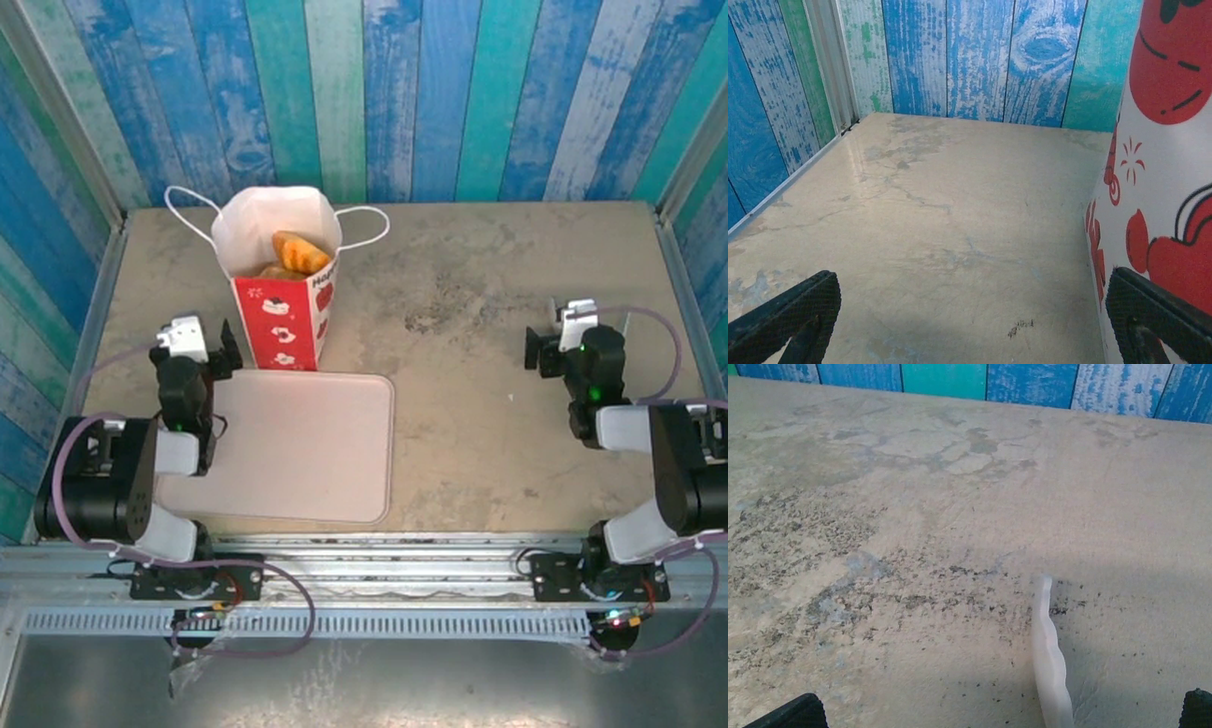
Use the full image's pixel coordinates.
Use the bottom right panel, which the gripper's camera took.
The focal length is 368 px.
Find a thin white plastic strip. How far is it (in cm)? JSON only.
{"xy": [1048, 654], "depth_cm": 19.6}
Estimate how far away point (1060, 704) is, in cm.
17.9
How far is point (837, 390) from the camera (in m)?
0.390
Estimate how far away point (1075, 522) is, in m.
0.271
